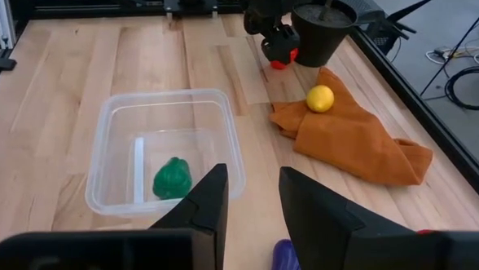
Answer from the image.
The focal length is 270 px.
how much do we shift the wrist sideways to center the fingers on the lemon located at [320, 96]
I need it in centimeters.

right 14.2 centimetres

Checking alignment with the orange cloth located at [342, 136]: does the arm go left or right?

right

How does the arm need to move the fingertips, in the gripper frame, to reach the green pepper located at [172, 183]? I need it in centimeters.

left 7.3 centimetres, down 10.8 centimetres and forward 17.1 centimetres

Checking: how far is the lemon located at [320, 96] from my camera right now? I need it in centimeters.

roughly 43.0 centimetres

